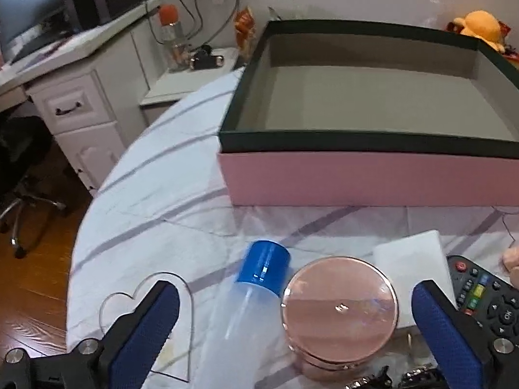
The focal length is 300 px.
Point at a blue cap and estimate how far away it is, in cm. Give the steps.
Pixel: (264, 266)
Edges: (244, 257), (286, 272)
Apparent size = √((286 − 244)² + (272 − 257)²) = 45 px
Real size ≈ 2.3 cm
Depth = focal length × real size ÷ apparent size = 300 × 2.3 ÷ 45 = 15.3 cm
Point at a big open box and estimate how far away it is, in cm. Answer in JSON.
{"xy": [402, 177], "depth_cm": 17.5}
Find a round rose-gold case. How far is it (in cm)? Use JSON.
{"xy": [339, 312], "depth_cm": 10.3}
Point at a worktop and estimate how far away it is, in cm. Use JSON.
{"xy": [145, 190], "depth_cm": 21.2}
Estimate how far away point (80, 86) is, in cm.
63.4
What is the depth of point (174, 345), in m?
0.137
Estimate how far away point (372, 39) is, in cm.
31.4
